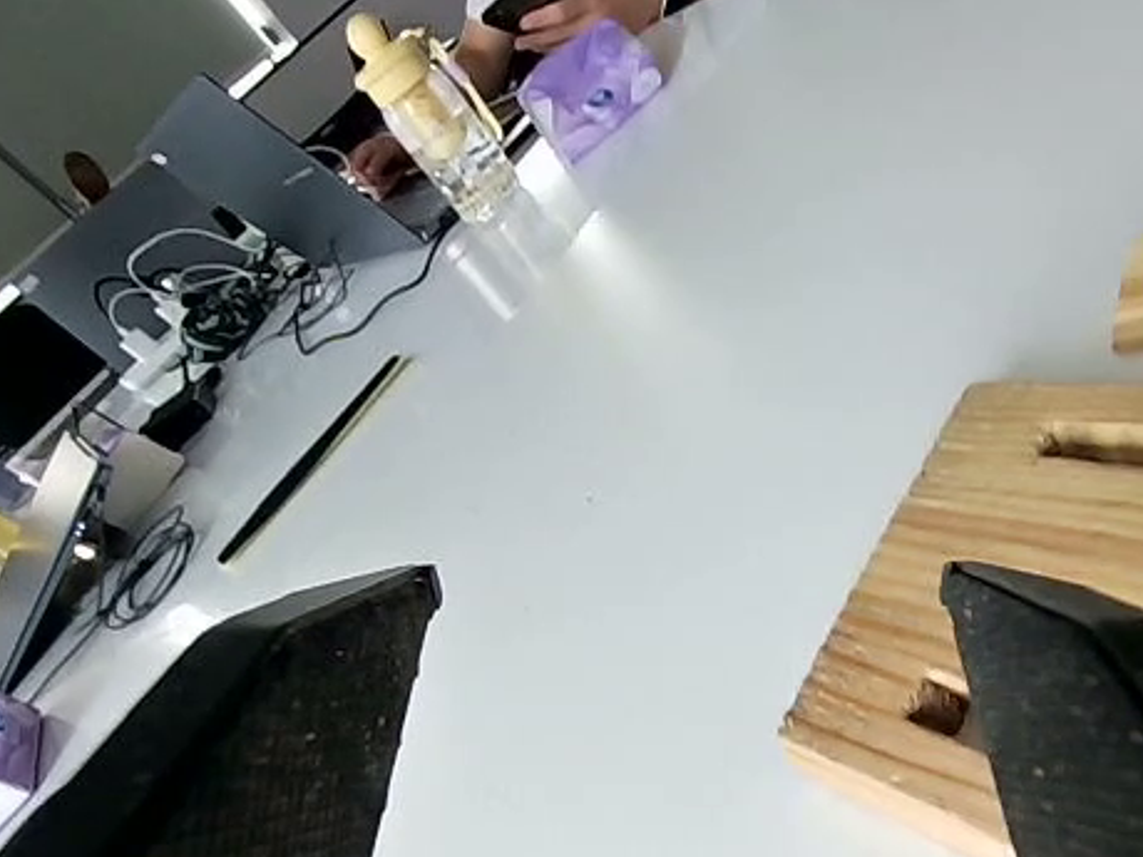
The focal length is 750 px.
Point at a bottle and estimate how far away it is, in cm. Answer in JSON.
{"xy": [431, 103], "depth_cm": 69.9}
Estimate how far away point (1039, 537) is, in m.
0.20
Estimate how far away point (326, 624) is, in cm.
7.3
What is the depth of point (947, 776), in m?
0.18
